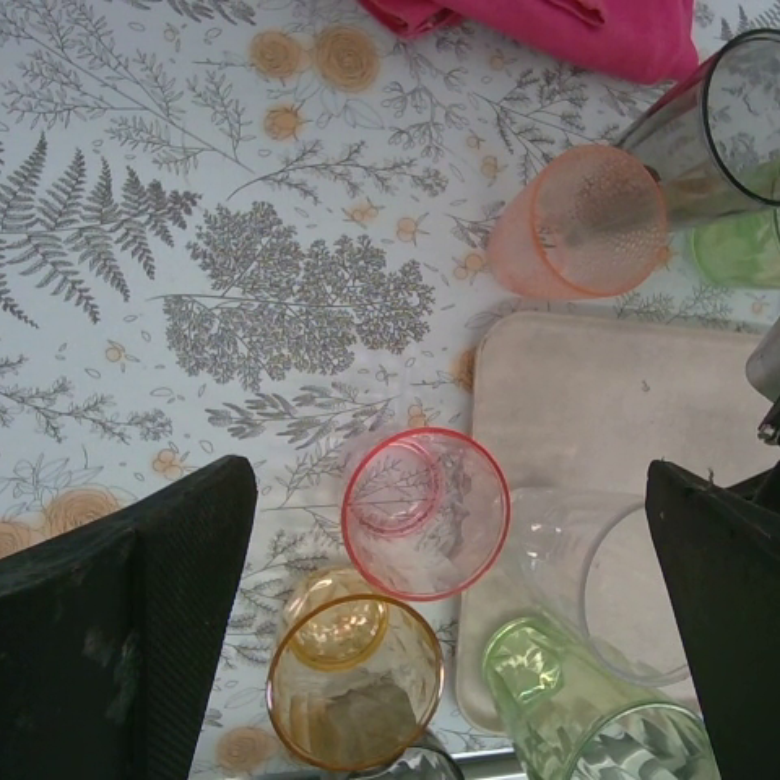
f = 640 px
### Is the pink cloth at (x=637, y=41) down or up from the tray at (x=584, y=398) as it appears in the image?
Up.

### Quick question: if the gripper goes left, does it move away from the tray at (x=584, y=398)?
Yes.

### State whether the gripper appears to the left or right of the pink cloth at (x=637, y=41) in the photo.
Left.

